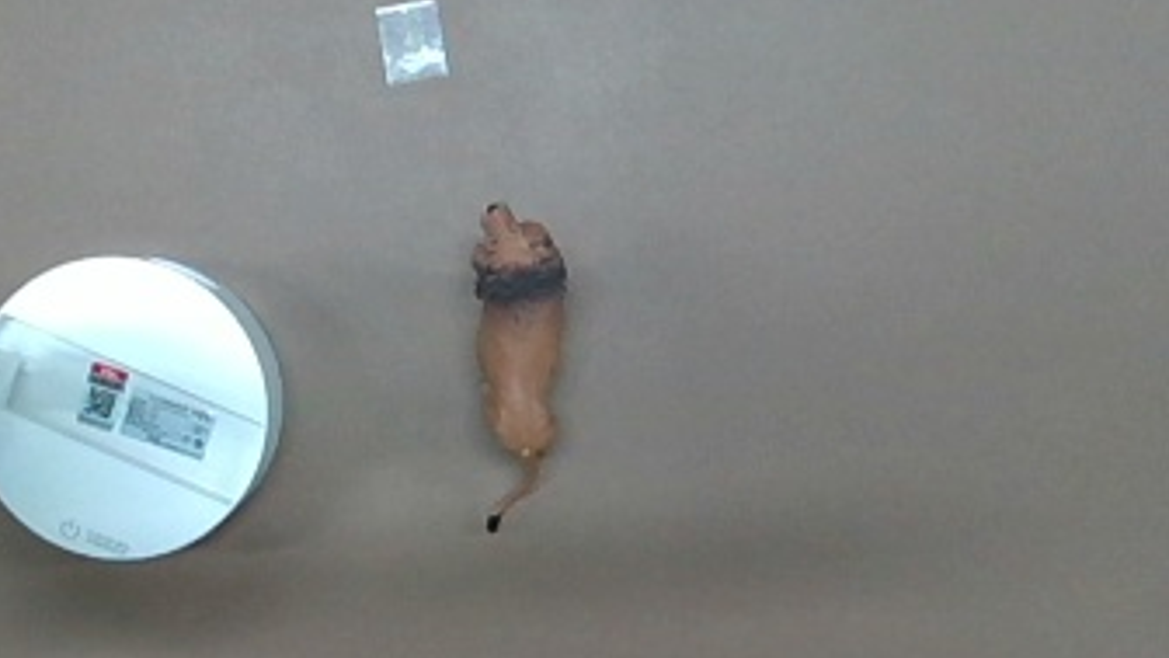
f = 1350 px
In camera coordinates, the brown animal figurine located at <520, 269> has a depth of 0.467 metres.
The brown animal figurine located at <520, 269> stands 0.068 metres high.
